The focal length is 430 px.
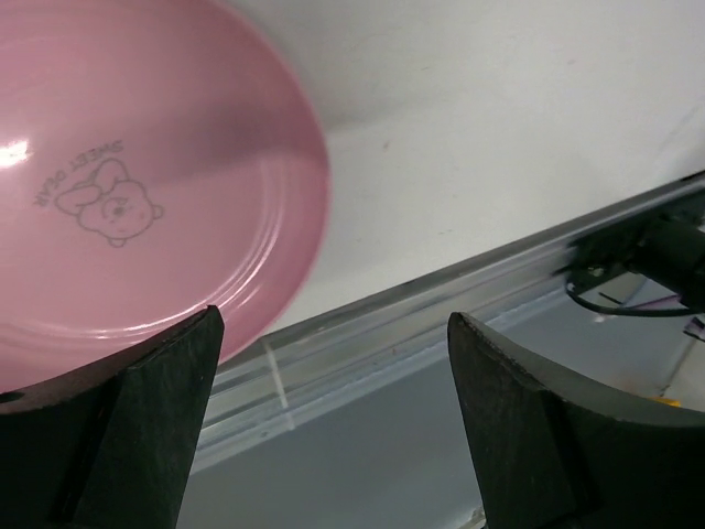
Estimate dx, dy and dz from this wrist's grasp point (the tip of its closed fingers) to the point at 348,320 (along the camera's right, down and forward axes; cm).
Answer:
(0.4, 2.1, 16.9)

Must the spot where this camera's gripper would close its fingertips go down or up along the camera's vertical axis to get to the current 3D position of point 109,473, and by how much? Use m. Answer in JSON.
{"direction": "down", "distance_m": 0.022}

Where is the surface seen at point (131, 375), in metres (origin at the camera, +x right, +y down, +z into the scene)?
(-0.046, 0.023, 0.090)

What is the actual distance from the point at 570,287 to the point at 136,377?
43.5 centimetres

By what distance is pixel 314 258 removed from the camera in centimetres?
24.0

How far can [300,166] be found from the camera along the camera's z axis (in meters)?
0.225

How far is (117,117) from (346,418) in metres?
0.295

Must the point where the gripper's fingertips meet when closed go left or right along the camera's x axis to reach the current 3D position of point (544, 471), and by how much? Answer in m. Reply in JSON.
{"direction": "right", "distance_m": 0.040}

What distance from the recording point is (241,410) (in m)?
0.316

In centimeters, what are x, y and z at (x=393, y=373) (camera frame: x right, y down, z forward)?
(3.7, 9.2, 37.6)

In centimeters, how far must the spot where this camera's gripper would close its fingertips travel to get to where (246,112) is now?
11.6

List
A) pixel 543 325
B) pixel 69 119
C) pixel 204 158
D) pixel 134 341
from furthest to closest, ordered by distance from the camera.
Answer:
1. pixel 543 325
2. pixel 134 341
3. pixel 204 158
4. pixel 69 119

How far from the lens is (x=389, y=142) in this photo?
25.5cm

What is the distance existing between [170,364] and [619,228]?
434 millimetres

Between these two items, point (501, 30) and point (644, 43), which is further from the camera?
point (644, 43)

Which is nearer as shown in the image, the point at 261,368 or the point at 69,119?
the point at 69,119

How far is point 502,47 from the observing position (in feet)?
0.842

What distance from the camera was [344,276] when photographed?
0.294 metres

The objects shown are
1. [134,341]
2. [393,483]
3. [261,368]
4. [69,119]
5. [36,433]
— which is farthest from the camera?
[393,483]

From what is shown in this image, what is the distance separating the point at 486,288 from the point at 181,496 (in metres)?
0.310

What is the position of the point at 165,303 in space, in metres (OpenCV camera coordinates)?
(-0.102, 0.020, 0.237)

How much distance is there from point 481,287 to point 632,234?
183 millimetres

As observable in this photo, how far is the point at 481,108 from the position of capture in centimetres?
27.4

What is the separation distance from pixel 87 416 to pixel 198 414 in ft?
0.187

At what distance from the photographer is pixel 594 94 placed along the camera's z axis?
315mm

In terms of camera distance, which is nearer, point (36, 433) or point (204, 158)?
point (36, 433)

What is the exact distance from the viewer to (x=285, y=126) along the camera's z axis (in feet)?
0.710
